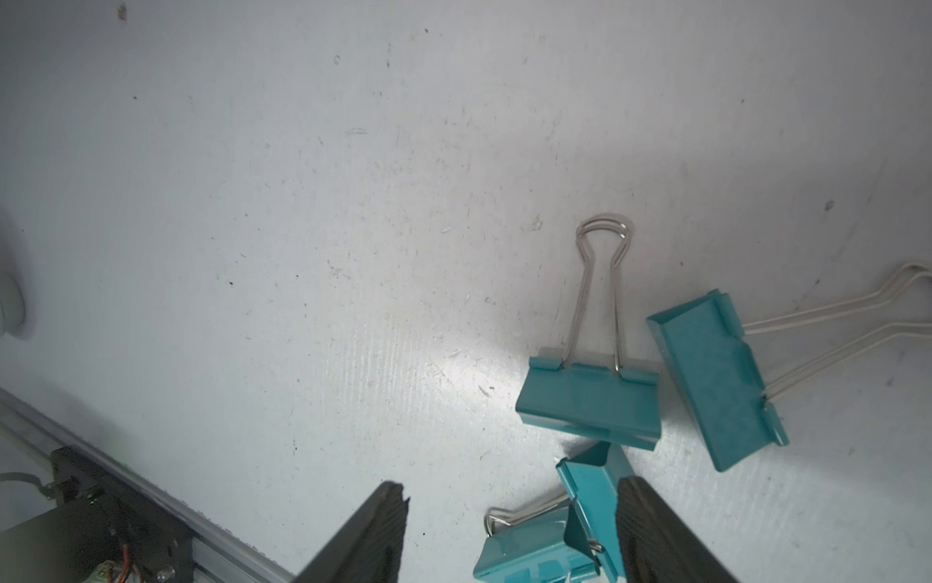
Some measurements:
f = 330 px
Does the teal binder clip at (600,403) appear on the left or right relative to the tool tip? right
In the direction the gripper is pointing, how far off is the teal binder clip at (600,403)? 1.0 inches
